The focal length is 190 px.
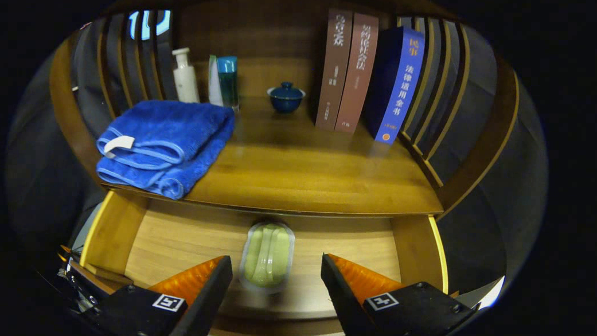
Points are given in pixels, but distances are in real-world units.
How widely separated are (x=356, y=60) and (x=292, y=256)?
1.147 ft

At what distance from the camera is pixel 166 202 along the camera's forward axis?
290 millimetres

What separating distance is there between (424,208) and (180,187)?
0.305m

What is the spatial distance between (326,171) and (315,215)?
7.7 centimetres

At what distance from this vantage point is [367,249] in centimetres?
26.7

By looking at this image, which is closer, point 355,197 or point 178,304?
point 178,304

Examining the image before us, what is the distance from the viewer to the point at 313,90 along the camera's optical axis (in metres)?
0.414

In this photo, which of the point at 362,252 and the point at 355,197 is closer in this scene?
the point at 355,197

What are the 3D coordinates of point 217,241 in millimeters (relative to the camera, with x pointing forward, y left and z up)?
(251, 124, -130)

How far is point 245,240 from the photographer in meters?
0.260

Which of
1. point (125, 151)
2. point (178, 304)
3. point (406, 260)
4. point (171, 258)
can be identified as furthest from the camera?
point (406, 260)

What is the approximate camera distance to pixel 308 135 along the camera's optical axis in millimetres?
315

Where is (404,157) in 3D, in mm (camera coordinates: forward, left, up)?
(298, -189, 25)

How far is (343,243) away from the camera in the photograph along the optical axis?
0.273 m

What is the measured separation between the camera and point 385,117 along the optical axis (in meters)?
0.289

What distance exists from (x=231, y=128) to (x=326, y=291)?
12.83 inches

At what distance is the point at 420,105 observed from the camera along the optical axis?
27.9cm

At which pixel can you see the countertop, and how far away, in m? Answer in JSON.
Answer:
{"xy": [308, 173], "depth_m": 0.243}
